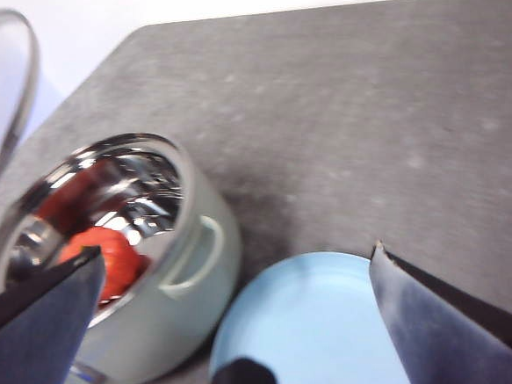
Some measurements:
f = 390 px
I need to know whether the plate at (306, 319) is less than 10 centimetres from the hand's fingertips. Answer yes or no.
no
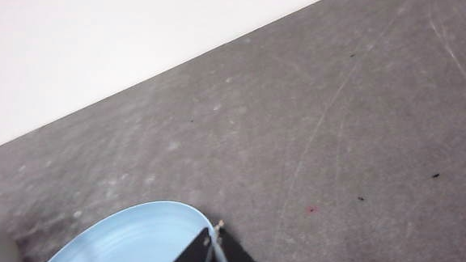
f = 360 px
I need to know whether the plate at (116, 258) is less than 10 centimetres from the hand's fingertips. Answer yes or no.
no
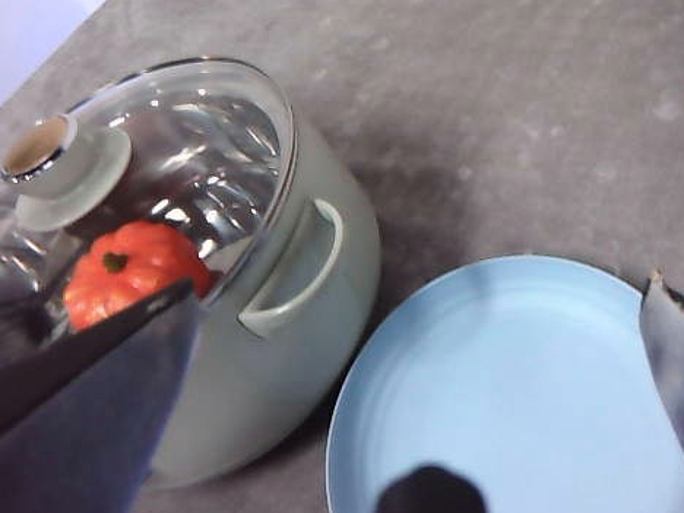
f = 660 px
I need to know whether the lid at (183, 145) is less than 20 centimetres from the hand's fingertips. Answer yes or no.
no
